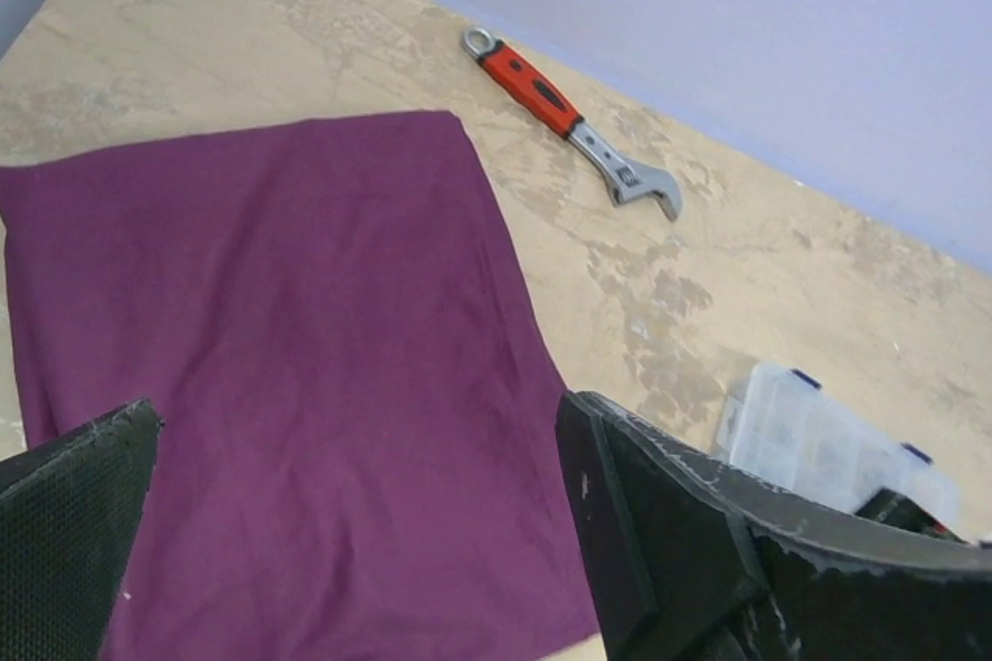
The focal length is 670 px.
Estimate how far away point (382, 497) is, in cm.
38.8
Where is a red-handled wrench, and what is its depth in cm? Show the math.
Position in the image: (637, 180)
Edges: (462, 45), (677, 216)
Apparent size = √((677 - 462)² + (216 - 45)²) = 275 px
Physical size ≈ 25.2 cm
Depth = focal length × physical size / apparent size = 670 × 25.2 / 275 = 61.4 cm
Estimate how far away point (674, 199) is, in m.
0.61
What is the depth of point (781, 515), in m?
0.08
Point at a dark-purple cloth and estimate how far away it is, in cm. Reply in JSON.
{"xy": [267, 280], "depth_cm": 40.4}
